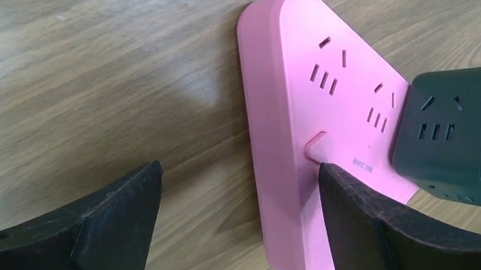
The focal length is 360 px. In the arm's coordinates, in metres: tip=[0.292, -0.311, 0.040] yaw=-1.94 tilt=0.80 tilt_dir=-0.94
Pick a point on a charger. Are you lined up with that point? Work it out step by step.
Charger: at (467, 144)
Where the gripper would land if lowered straight down: (214, 153)
Error right in the image ≈ 0.088 m
Error up in the image ≈ 0.008 m
Image right, in the arm's axes = (cos(yaw), sin(yaw)) = (cos(-1.94), sin(-1.94)) = (-0.361, -0.933)
Image up, in the arm's axes = (-sin(yaw), cos(yaw)) = (0.933, -0.361)
Move = error right · image right + error up · image up = 0.088 · (-0.361, -0.933) + 0.008 · (0.933, -0.361) = (-0.024, -0.085) m
Target = tip + move = (0.292, -0.311) + (-0.024, -0.085) = (0.268, -0.396) m
Distance to move = √((-0.024)² + (-0.085)²) = 0.088 m
Lined up (within 0.02 m)? 0.088 ≥ 0.02, so no
